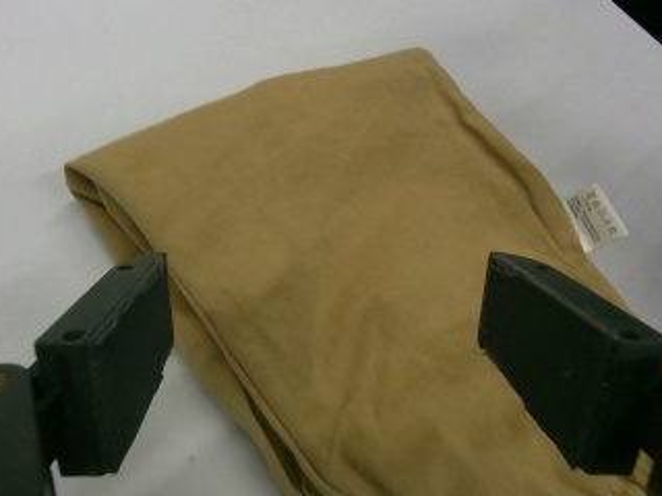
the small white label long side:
1.0 inches
